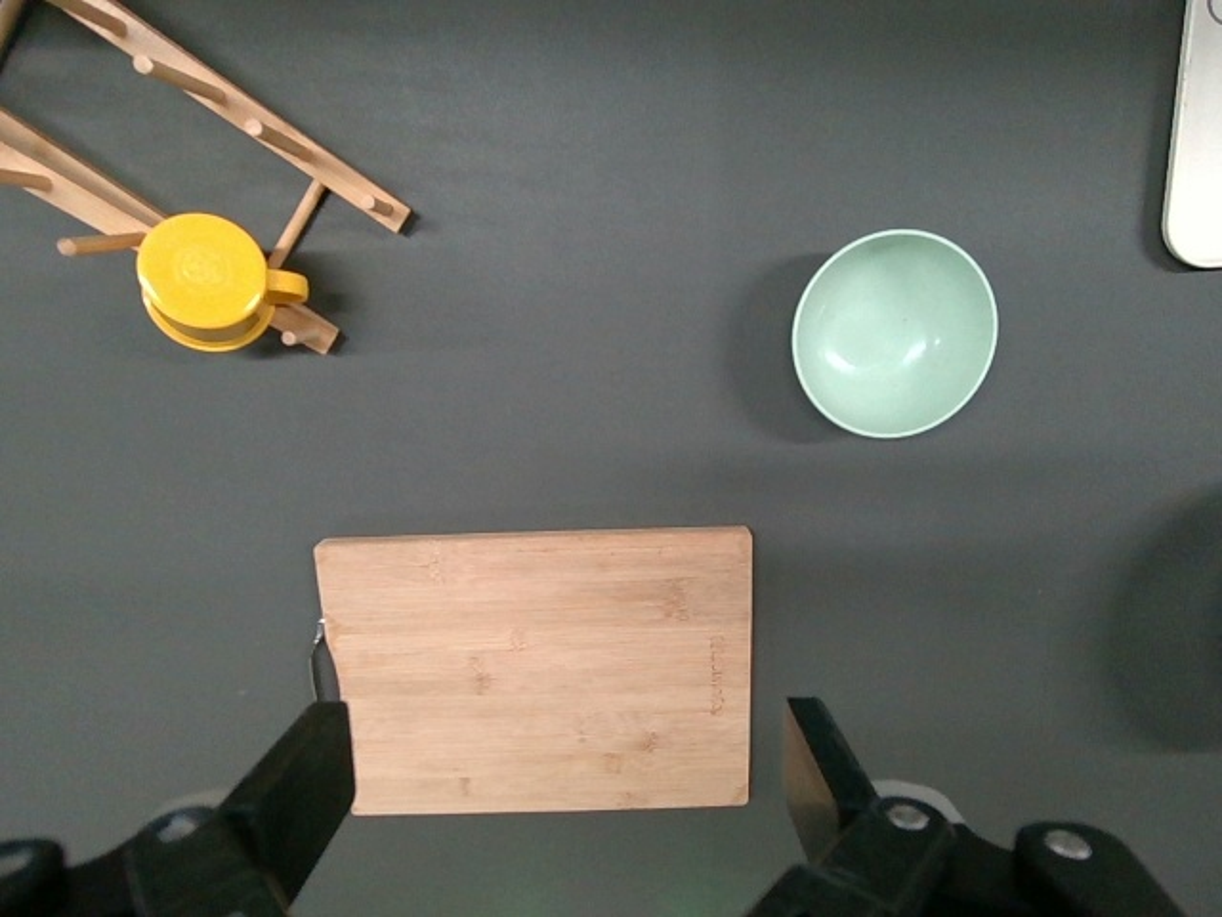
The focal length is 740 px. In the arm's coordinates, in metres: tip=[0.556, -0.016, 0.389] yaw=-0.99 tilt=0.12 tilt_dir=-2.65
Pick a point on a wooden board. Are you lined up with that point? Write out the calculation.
Wooden board: at (545, 669)
Where the gripper would land: (608, 441)
Gap right in the picture ≈ -0.053 m
Gap up in the picture ≈ -0.179 m
Picture right, in the arm's axes = (cos(yaw), sin(yaw)) = (cos(-0.99), sin(-0.99)) = (0.549, -0.836)
Picture up, in the arm's axes = (-sin(yaw), cos(yaw)) = (0.836, 0.549)
Move = gap right × picture right + gap up × picture up = -0.053 × (0.549, -0.836) + (-0.179) × (0.836, 0.549) = (-0.179, -0.054) m
Target = tip + move = (0.556, -0.016) + (-0.179, -0.054) = (0.377, -0.070) m
Distance to move = √((-0.179)² + (-0.054)²) = 0.187 m
Lined up (within 0.02 m)? 0.187 ≥ 0.02, so no
